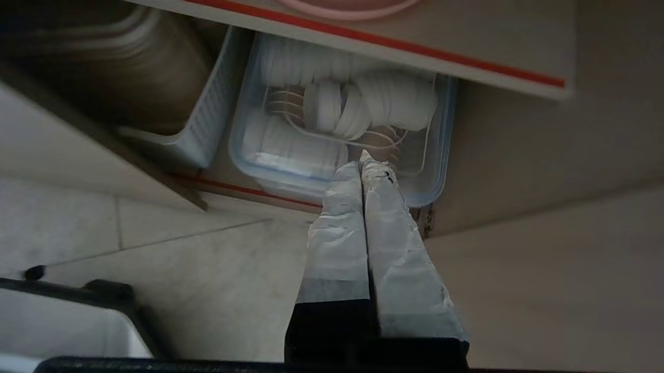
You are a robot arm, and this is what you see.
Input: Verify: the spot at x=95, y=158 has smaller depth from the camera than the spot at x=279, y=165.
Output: yes
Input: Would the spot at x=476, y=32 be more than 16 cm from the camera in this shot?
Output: yes
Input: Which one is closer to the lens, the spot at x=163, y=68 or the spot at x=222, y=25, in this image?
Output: The spot at x=163, y=68, it seems.
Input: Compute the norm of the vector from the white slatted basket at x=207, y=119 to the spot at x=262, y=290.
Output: It's about 36.2 cm.
